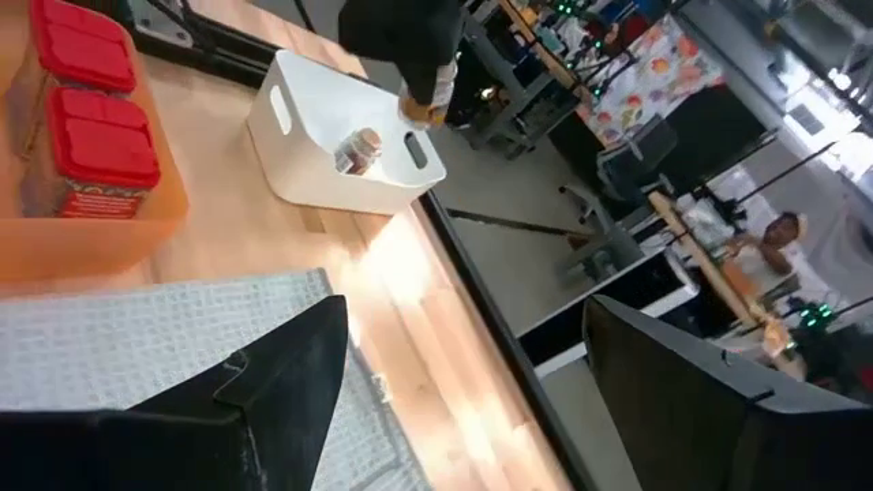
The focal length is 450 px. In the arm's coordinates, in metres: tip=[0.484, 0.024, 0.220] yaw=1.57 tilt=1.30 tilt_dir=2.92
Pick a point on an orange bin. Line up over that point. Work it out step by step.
Orange bin: at (52, 247)
Going straight down, the gripper lands: below the picture
Error right in the picture ~ -0.120 m
Error up in the picture ~ 0.102 m
Picture right, in the arm's axes = (cos(yaw), sin(yaw)) = (cos(1.57), sin(1.57)) = (0.001, 1.000)
Picture up, in the arm's axes = (-sin(yaw), cos(yaw)) = (-1.000, 0.001)
Move = error right * picture right + error up * picture up = -0.120 * (0.001, 1.000) + 0.102 * (-1.000, 0.001) = (-0.102, -0.120) m
Goal = tip + move = (0.484, 0.024) + (-0.102, -0.120) = (0.382, -0.096) m
Length of the move = sqrt((-0.102)**2 + (-0.120)**2) = 0.157 m
Lined up before moving (within 0.02 m)? 0.157 >= 0.02, so no
